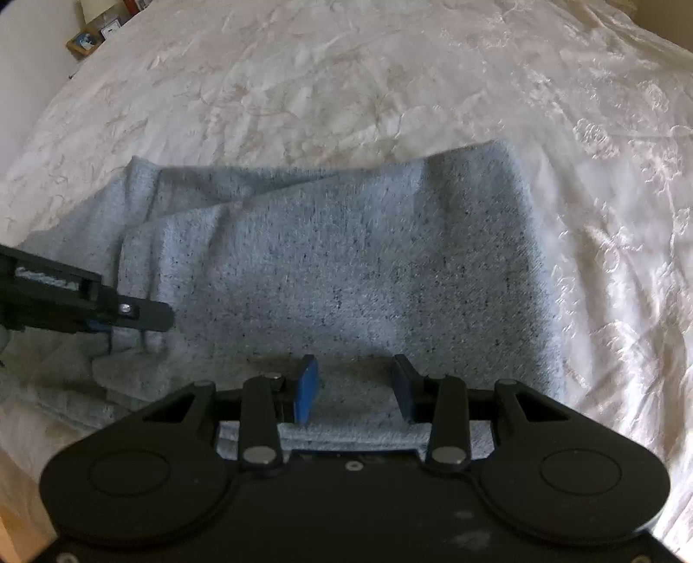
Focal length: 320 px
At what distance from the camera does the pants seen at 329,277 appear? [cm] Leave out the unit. 17.9
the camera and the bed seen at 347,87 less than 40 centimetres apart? yes
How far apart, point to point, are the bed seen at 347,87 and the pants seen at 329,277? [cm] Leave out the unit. 20.7
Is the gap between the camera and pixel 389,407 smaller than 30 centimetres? yes
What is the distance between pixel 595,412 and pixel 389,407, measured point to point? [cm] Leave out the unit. 13.2
